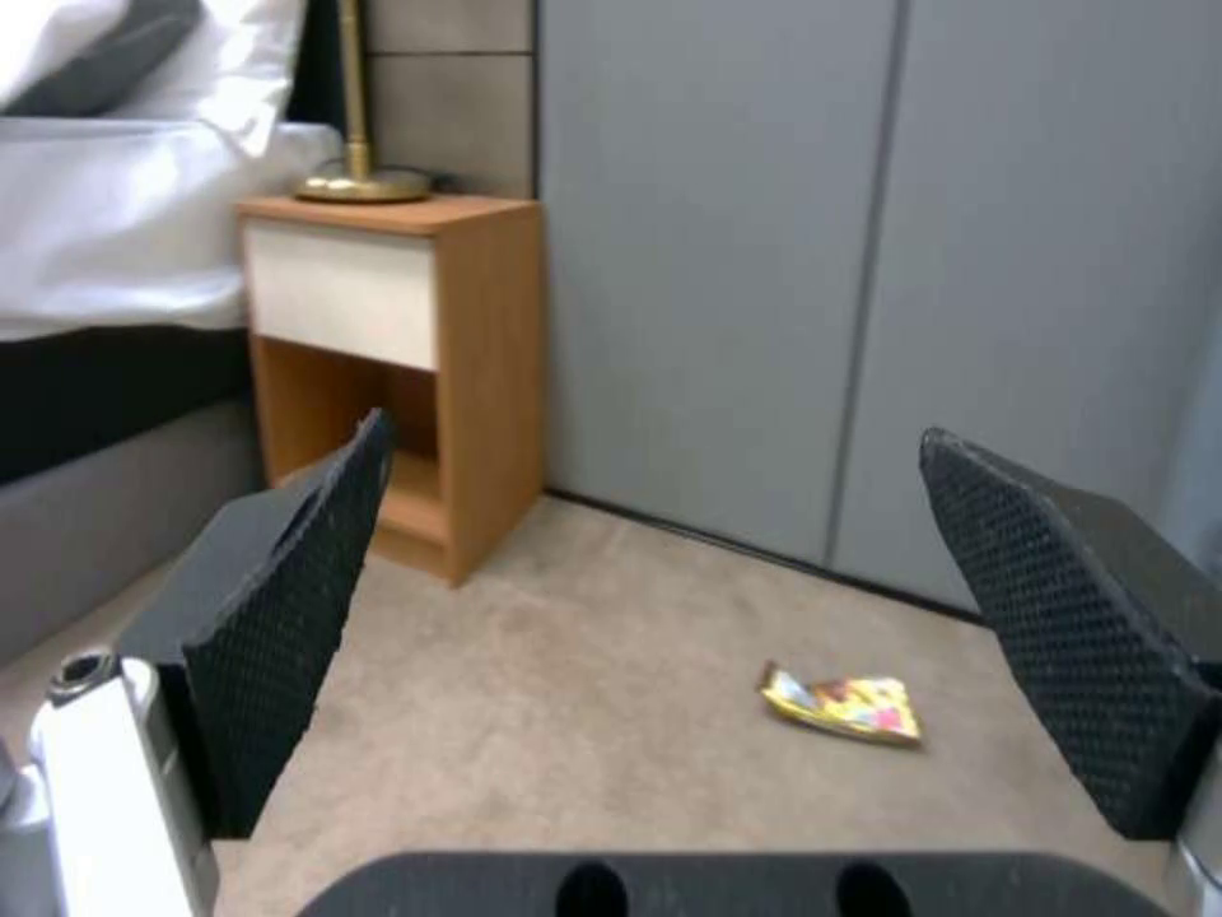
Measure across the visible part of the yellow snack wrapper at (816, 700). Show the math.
True size ≈ 19.2 cm
Opposite edges: (761, 694), (912, 713)
Size in the image = √((912 − 761)² + (713 − 694)²) = 152 px
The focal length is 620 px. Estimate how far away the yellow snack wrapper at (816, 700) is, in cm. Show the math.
Distance from the camera = focal length × true size / size in the image = 620 × 19.2 / 152 = 78.3 cm
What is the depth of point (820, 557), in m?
1.07
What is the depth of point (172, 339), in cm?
96.8
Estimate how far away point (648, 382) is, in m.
1.12
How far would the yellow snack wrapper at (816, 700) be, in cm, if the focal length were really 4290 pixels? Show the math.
Distance from the camera = focal length × true size / size in the image = 4290 × 19.2 / 152 = 541.9 cm
